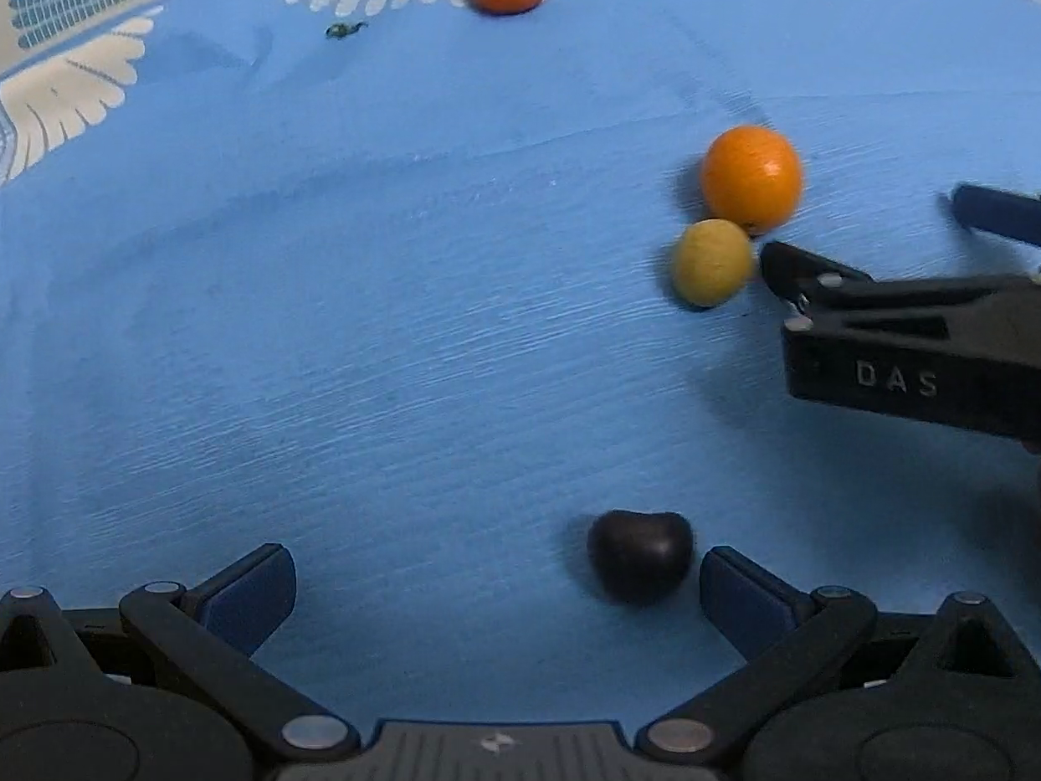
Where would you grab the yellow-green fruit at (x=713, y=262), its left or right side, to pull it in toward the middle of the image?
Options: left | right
left
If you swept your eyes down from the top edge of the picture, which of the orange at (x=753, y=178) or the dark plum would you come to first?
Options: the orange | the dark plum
the orange
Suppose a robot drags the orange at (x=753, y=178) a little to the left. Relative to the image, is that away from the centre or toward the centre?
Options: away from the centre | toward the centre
toward the centre
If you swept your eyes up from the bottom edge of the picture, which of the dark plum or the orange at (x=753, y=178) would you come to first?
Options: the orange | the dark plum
the dark plum
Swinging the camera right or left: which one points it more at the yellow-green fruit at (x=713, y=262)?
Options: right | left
right
